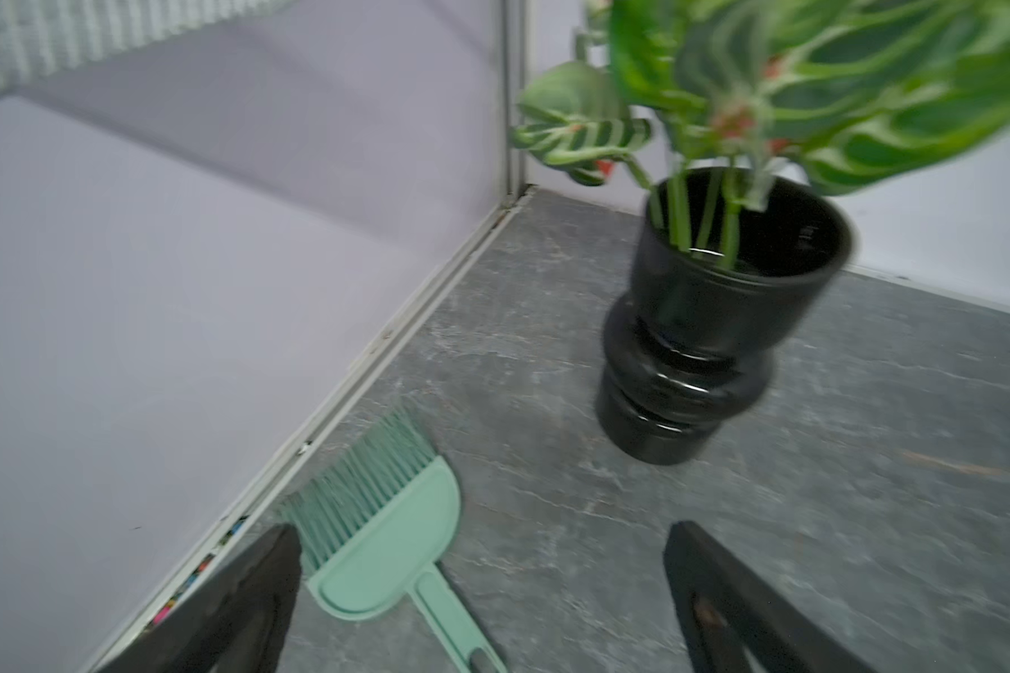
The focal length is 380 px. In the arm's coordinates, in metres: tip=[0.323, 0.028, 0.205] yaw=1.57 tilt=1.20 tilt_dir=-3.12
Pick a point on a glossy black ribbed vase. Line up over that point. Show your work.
Glossy black ribbed vase: pixel (702, 348)
Spot straight below the gripper: (495, 633)
Error right in the picture ≈ 0.122 m
Error up in the picture ≈ 0.107 m
Picture right, in the arm's axes = (cos(yaw), sin(yaw)) = (cos(1.57), sin(1.57)) = (0.001, 1.000)
Picture up, in the arm's axes = (-sin(yaw), cos(yaw)) = (-1.000, 0.001)
Move = error right × picture right + error up × picture up = 0.122 × (0.001, 1.000) + 0.107 × (-1.000, 0.001) = (-0.107, 0.122) m
New position = tip + move = (0.323, 0.028) + (-0.107, 0.122) = (0.216, 0.150) m
Length of the move = √((-0.107)² + 0.122²) = 0.162 m
Lined up before the move (within 0.02 m)? 0.162 ≥ 0.02, so no
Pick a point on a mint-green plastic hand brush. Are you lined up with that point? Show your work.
Mint-green plastic hand brush: pixel (393, 536)
Spot straight below the gripper: (495, 633)
Error right in the picture ≈ -0.071 m
Error up in the picture ≈ 0.052 m
Picture right, in the arm's axes = (cos(yaw), sin(yaw)) = (cos(1.57), sin(1.57)) = (0.001, 1.000)
Picture up, in the arm's axes = (-sin(yaw), cos(yaw)) = (-1.000, 0.001)
Move = error right × picture right + error up × picture up = -0.071 × (0.001, 1.000) + 0.052 × (-1.000, 0.001) = (-0.052, -0.071) m
New position = tip + move = (0.323, 0.028) + (-0.052, -0.071) = (0.271, -0.043) m
Length of the move = √((-0.052)² + (-0.071)²) = 0.088 m
Lined up (within 0.02 m)? 0.088 ≥ 0.02, so no
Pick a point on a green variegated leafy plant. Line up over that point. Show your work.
Green variegated leafy plant: pixel (806, 87)
Spot straight below the gripper: (495, 633)
Error right in the picture ≈ 0.083 m
Error up in the picture ≈ 0.075 m
Picture right, in the arm's axes = (cos(yaw), sin(yaw)) = (cos(1.57), sin(1.57)) = (0.001, 1.000)
Picture up, in the arm's axes = (-sin(yaw), cos(yaw)) = (-1.000, 0.001)
Move = error right × picture right + error up × picture up = 0.083 × (0.001, 1.000) + 0.075 × (-1.000, 0.001) = (-0.075, 0.083) m
New position = tip + move = (0.323, 0.028) + (-0.075, 0.083) = (0.248, 0.111) m
Length of the move = √((-0.075)² + 0.083²) = 0.112 m
Lined up before the move (within 0.02 m)? 0.112 ≥ 0.02, so no
